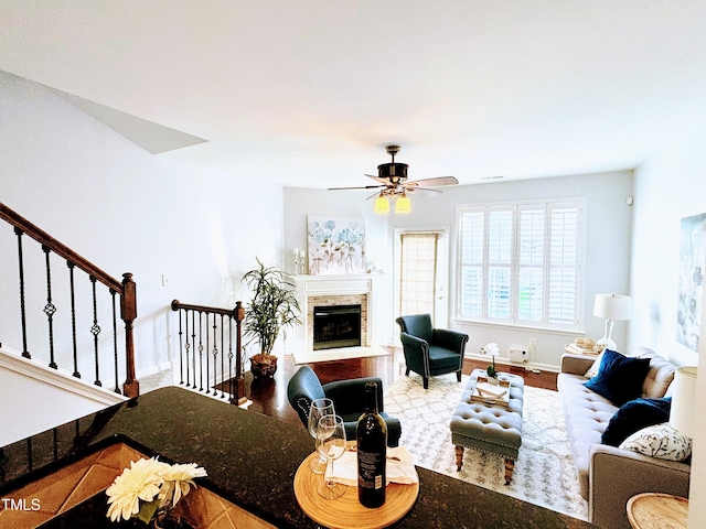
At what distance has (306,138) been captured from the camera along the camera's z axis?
3064mm

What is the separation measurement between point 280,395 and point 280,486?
11.0 ft

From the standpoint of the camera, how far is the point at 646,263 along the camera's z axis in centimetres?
375

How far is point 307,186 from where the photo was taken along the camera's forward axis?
5523 mm

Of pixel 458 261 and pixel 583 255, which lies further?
pixel 458 261

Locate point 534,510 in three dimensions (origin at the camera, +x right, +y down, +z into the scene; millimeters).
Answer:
(449, 609, 868)

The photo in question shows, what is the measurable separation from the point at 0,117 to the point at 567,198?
5.88 metres

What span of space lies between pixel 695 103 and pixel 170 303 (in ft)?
15.8

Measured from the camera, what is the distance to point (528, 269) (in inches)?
198

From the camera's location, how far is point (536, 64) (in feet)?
5.97

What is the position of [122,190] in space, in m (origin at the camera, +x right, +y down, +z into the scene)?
(-2.21, -0.72, 3.38)

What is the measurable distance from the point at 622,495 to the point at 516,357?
10.7 ft

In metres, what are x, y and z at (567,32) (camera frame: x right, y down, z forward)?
(0.95, -1.02, 1.55)

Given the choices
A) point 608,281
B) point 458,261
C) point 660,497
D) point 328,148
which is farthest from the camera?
point 458,261

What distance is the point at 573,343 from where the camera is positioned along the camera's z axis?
180 inches

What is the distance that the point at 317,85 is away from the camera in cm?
205

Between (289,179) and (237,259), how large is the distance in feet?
4.36

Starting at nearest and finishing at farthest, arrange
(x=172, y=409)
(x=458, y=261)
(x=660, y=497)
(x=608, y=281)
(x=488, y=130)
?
(x=172, y=409)
(x=660, y=497)
(x=488, y=130)
(x=608, y=281)
(x=458, y=261)

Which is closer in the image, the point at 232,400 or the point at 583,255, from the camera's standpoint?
the point at 232,400

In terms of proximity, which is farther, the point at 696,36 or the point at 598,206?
the point at 598,206

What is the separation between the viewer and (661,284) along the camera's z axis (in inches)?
131

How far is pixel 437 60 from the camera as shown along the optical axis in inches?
69.9

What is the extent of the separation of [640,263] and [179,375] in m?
5.36
